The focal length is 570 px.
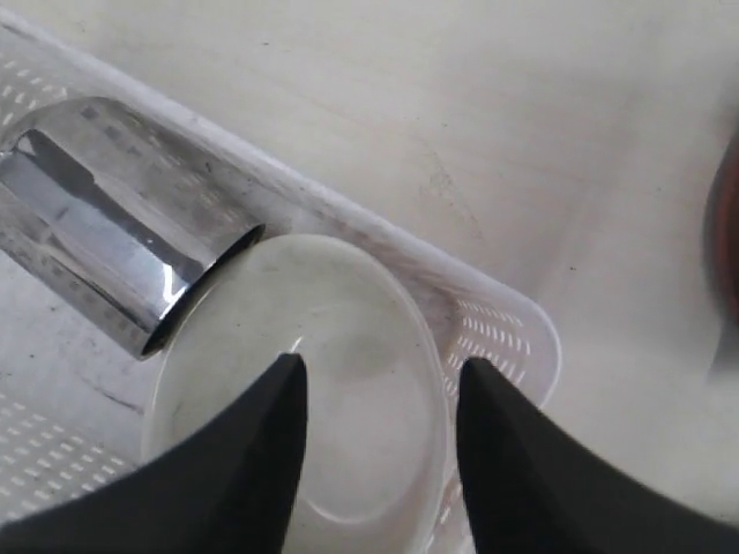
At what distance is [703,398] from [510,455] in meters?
0.218

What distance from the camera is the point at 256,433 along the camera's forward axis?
8.3 centimetres

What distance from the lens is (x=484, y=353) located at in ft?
0.822

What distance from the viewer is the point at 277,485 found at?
0.303 ft

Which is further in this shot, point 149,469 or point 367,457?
point 367,457

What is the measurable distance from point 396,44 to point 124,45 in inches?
4.64

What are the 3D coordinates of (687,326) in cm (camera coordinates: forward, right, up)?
(25.4, 14.1, -3.2)

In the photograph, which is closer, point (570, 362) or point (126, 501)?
point (126, 501)

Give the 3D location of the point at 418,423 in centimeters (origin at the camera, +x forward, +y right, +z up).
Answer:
(24.9, 2.2, -7.4)

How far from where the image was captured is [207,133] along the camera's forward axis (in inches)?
9.78

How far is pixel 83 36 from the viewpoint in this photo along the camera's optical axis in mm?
248

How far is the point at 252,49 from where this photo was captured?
249 millimetres

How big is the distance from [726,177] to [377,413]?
18.4 centimetres

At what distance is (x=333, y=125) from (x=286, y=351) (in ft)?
0.331

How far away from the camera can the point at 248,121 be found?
25.0cm

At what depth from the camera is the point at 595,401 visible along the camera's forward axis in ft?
0.835

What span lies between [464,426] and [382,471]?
151 millimetres

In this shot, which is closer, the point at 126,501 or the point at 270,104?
the point at 126,501

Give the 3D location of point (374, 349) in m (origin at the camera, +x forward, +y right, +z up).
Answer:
(0.248, 0.003, -0.041)

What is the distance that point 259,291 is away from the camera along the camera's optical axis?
236 mm
